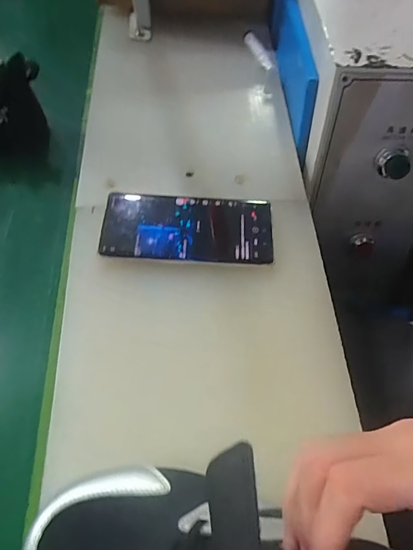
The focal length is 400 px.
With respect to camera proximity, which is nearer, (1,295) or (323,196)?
(1,295)

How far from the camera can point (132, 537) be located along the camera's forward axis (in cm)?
23.1

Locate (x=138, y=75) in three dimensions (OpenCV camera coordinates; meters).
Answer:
(-0.085, -0.248, 0.492)

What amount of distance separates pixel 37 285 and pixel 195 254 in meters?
0.17

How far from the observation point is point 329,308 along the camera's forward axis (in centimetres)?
35.9

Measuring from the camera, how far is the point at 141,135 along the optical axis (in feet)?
1.48

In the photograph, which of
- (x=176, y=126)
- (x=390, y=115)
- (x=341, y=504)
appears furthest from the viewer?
(x=176, y=126)

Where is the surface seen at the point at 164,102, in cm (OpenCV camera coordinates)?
(-4.9, -20.3, 46.6)

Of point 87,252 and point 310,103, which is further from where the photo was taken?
point 310,103

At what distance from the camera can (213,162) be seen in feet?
1.39

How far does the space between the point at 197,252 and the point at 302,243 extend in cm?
10.1

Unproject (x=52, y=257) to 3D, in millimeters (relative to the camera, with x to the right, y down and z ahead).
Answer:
(-163, -19, 419)

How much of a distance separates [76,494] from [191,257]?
0.20 meters

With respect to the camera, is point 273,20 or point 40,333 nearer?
point 40,333

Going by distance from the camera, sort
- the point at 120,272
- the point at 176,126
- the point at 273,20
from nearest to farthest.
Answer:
1. the point at 120,272
2. the point at 176,126
3. the point at 273,20

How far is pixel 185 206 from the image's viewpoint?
38.6cm

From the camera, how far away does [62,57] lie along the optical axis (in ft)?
1.87

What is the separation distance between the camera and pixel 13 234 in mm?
436

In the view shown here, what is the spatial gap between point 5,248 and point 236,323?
10.38 inches

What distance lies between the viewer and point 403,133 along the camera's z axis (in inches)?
16.04

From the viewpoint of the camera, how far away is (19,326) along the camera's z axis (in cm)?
38.8

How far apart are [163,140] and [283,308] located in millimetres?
229

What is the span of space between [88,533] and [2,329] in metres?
0.23
